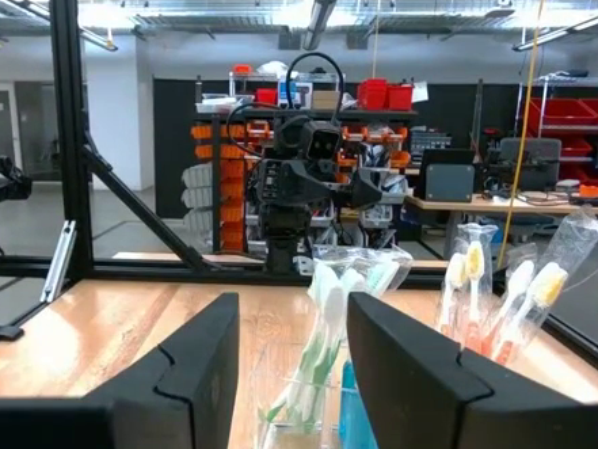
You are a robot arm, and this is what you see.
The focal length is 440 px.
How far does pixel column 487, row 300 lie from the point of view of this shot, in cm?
approx. 38.5 cm
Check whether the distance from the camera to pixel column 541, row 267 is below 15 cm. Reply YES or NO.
NO
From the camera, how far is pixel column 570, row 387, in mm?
approx. 492 mm
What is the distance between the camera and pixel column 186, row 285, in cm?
approx. 74.2 cm
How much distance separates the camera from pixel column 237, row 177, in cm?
approx. 280.4 cm
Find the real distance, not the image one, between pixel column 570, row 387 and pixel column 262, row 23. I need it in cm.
approx. 508.8 cm
